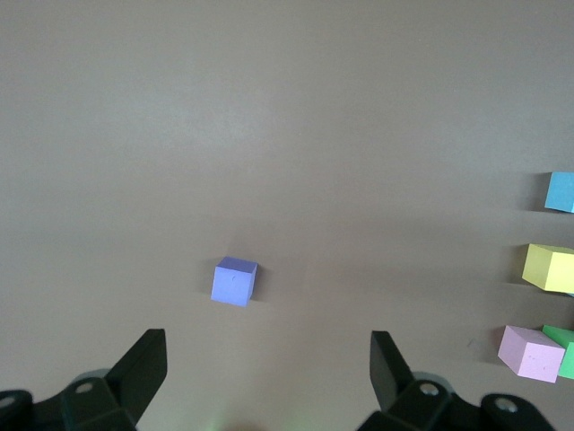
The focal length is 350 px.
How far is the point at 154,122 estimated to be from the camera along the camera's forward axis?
0.59 metres

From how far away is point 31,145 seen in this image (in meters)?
0.62

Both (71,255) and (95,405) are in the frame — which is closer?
(95,405)

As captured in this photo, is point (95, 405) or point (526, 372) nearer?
point (95, 405)

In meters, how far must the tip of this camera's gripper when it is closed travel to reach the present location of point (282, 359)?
0.52

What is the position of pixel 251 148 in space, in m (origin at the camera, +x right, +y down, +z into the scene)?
(-0.065, -0.120, 0.590)

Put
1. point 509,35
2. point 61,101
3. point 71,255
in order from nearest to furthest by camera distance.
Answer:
1. point 509,35
2. point 61,101
3. point 71,255

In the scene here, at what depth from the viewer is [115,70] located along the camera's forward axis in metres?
0.59

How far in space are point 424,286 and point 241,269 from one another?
1.047 feet

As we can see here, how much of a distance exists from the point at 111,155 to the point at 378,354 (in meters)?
0.61

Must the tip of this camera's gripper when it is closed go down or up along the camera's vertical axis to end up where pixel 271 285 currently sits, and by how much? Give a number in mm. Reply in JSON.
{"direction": "down", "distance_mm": 57}

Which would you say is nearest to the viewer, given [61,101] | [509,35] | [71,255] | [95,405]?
[95,405]

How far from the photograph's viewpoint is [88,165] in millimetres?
615

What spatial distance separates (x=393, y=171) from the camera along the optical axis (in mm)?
579

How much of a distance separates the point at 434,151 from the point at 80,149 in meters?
0.61

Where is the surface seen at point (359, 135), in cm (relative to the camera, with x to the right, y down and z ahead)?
(11.5, -13.9, 57.4)

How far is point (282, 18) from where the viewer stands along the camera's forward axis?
21.82 inches

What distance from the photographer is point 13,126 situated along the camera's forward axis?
2.010 ft

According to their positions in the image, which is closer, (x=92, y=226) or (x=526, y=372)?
(x=526, y=372)

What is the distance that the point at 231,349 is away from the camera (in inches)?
25.68

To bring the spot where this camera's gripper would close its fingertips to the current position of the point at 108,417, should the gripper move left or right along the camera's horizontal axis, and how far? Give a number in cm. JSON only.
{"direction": "left", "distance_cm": 3.6}

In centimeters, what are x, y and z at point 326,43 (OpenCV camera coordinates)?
(5.8, -28.2, 55.6)

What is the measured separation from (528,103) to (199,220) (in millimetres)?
576

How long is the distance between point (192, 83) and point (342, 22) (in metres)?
0.26

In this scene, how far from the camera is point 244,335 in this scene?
0.65 m

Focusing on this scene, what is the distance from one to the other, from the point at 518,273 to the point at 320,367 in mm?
387

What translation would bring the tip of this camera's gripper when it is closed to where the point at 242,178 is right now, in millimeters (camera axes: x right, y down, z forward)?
(-71, -133, 435)
